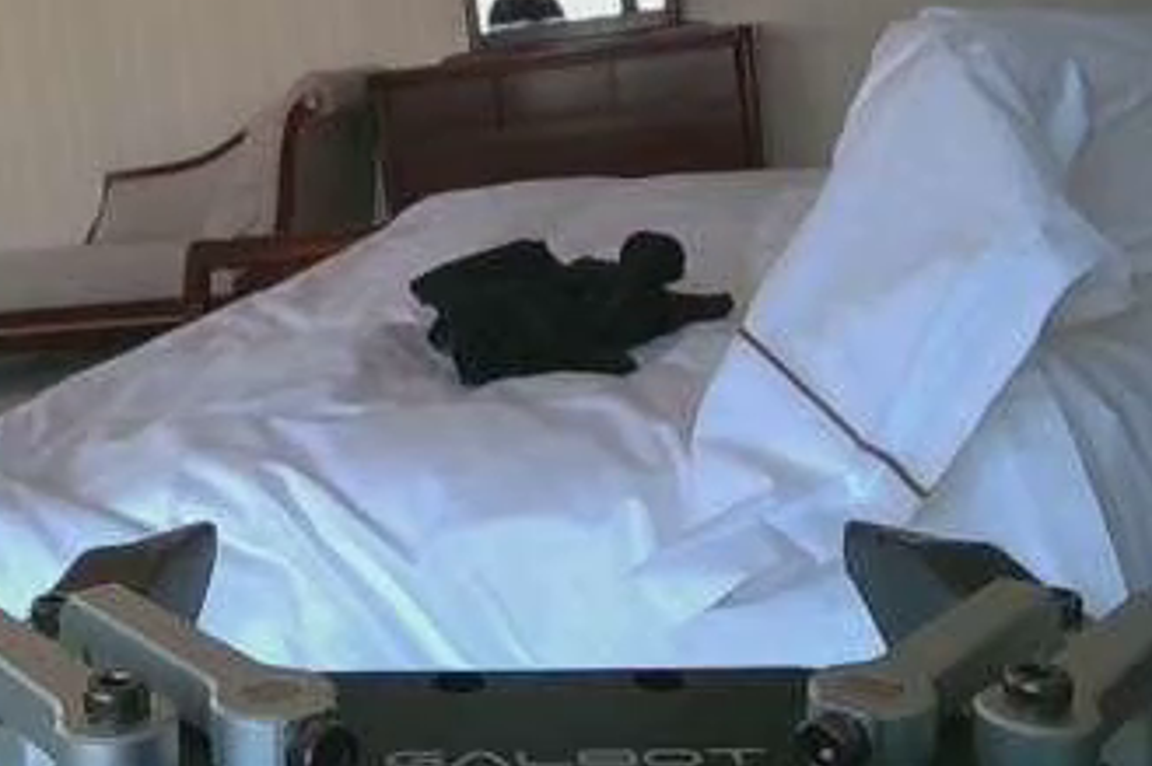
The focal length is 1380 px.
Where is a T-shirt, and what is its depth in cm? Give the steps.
Position in the image: (544, 313)
Edges: (430, 316), (731, 294)
Apparent size = sqrt((731 - 430)**2 + (316 - 294)**2) = 302 px
Real size ~ 29.9 cm
Distance = focal length * real size / apparent size = 1380 * 29.9 / 302 = 136.6 cm
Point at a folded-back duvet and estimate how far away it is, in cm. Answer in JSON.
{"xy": [912, 292], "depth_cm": 80.6}
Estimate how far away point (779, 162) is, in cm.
439.2
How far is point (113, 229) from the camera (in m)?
4.863
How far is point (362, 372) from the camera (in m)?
1.221
